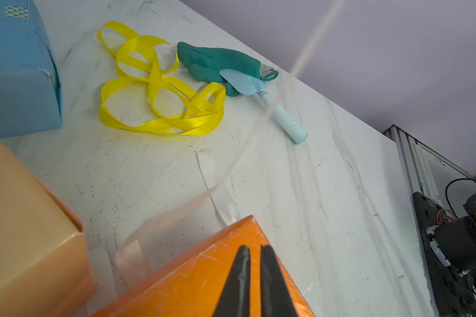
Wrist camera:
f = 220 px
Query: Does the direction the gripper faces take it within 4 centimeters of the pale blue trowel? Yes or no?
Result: yes
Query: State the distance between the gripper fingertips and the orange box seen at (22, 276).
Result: The orange box seen at (22, 276) sits 8.7 centimeters from the gripper's fingertips.
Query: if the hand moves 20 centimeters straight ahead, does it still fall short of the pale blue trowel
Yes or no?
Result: yes
